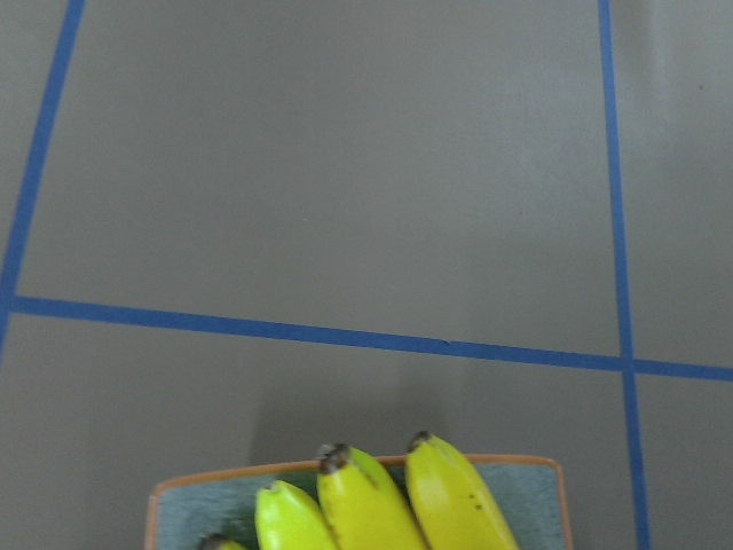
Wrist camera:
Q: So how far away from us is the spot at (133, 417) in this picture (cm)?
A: Roughly 31.0 cm.
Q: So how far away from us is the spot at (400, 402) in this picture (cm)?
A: Roughly 34.2 cm.
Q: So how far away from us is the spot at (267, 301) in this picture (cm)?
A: Roughly 34.1 cm.
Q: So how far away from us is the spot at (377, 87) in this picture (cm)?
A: Roughly 39.5 cm.
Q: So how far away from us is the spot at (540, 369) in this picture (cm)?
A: Roughly 36.7 cm.
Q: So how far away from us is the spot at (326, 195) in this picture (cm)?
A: Roughly 36.7 cm.
